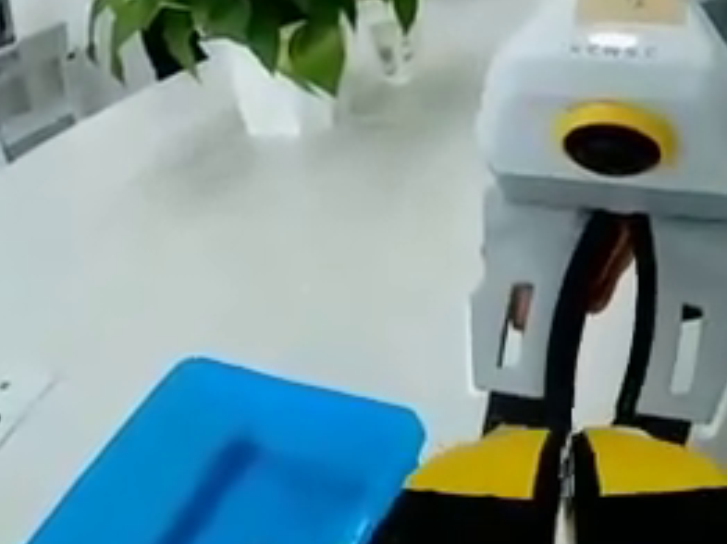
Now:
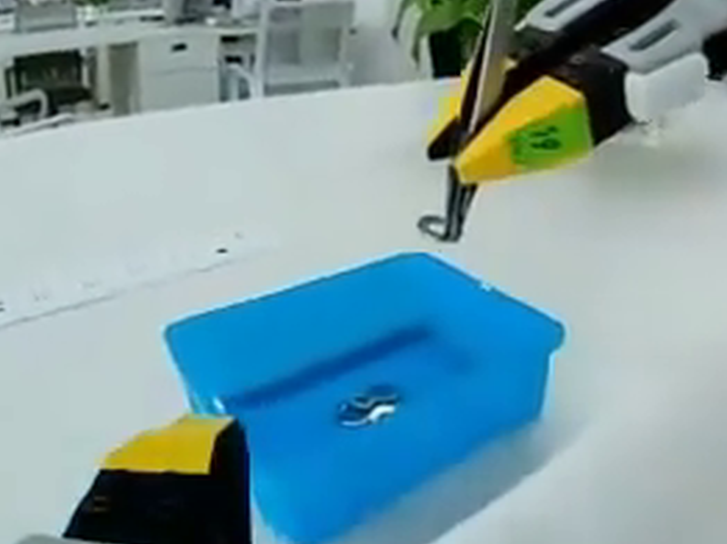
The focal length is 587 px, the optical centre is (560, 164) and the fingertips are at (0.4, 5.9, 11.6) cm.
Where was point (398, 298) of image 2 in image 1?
[198, 422]
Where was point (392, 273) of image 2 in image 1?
[178, 392]
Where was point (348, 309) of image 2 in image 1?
[154, 465]
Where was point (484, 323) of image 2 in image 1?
[309, 422]
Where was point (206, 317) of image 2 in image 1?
out of view
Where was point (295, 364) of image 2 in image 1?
out of view
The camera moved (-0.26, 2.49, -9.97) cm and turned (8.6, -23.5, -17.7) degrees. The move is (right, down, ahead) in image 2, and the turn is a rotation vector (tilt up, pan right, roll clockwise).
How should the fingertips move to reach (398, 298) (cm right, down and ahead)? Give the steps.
Same point in image 1: (198, 422)
Lens distortion: too large to triangulate
Depth by eye ≈ 33.5 cm
Right of the camera ≈ -9.7 cm
Down from the camera ≈ 8.0 cm
From the fingertips = (right, down, depth) - fingertips = (-9.7, 8.0, 33.5) - (0.4, 5.9, 11.6) = (-10.1, 2.1, 21.9) cm
Between the fingers? no
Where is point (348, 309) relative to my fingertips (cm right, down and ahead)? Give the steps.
Same point in image 1: (154, 465)
Lens distortion: too large to triangulate
Depth by eye ≈ 31.0 cm
Right of the camera ≈ -12.0 cm
Down from the camera ≈ 8.2 cm
From the fingertips = (right, down, depth) - fingertips = (-12.0, 8.2, 31.0) - (0.4, 5.9, 11.6) = (-12.4, 2.3, 19.4) cm
Between the fingers? no
